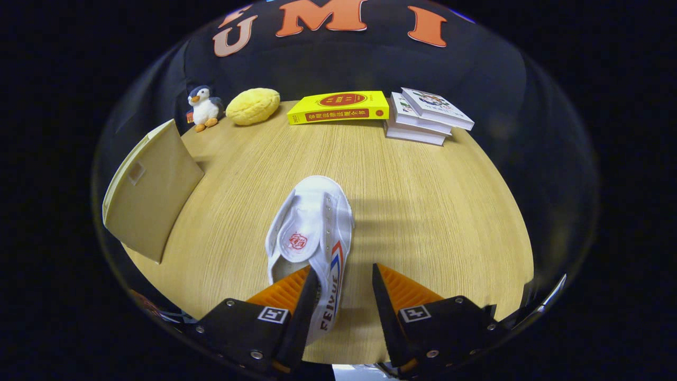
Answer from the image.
**Question:** For the log: distance between the wooden table @ (433,211) and the yellow book @ (338,107), in cm?
**Answer:** 34.6

**Question:** For the log: distance between the yellow round cushion @ (253,105) and point (404,74), in cm?
**Answer:** 52.6

**Question:** For the log: distance between point (256,298) and point (230,126), in cm?
**Answer:** 59.8

**Question:** For the log: distance between point (234,121) and point (429,227), in cm?
**Answer:** 58.0

**Question:** For the log: distance between point (255,163) and point (306,169), in cm?
**Answer:** 11.8

